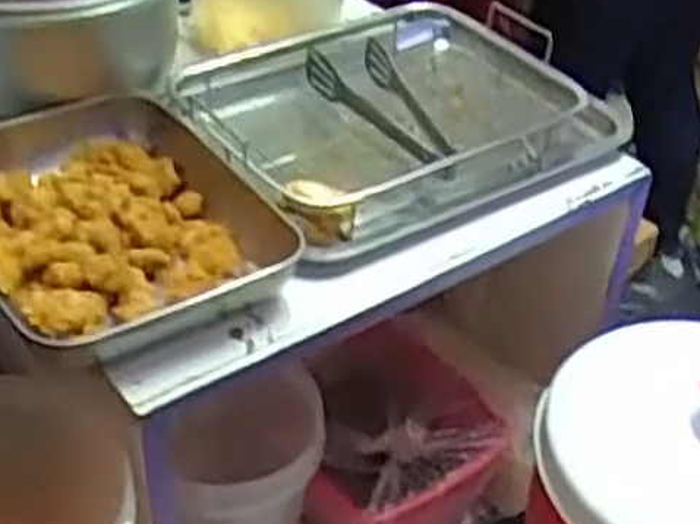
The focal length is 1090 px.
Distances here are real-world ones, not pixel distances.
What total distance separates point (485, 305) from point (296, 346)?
0.345 metres

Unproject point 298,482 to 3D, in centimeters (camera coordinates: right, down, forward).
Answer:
(-3.9, 16.7, 82.3)

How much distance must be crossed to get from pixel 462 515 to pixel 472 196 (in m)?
0.354

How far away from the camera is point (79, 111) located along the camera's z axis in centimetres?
82.8

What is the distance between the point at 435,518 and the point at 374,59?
16.30 inches

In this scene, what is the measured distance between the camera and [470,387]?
1.040 meters

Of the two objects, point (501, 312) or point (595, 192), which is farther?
point (501, 312)

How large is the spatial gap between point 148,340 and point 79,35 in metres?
0.274

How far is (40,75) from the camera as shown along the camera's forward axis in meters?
0.855

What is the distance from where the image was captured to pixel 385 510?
91.4 centimetres

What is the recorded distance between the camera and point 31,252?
732 mm

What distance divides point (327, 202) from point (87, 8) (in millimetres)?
231

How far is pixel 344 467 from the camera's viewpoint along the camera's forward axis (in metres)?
0.932

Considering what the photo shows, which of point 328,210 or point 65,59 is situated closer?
point 328,210

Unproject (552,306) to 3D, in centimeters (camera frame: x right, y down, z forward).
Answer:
(19.9, 4.4, 105.8)

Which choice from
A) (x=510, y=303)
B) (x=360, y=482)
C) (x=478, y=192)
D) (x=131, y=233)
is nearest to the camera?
(x=131, y=233)

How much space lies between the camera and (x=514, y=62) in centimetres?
99.6

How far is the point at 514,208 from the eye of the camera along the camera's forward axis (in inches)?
32.82

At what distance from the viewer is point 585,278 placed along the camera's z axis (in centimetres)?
106.4

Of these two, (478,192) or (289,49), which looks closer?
(478,192)

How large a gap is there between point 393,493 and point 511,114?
1.128ft

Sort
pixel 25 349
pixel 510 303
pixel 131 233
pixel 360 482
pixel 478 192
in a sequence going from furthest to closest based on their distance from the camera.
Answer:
pixel 510 303 > pixel 360 482 > pixel 478 192 > pixel 131 233 > pixel 25 349

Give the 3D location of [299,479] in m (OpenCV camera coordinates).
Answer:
(-0.038, 0.165, 0.823)
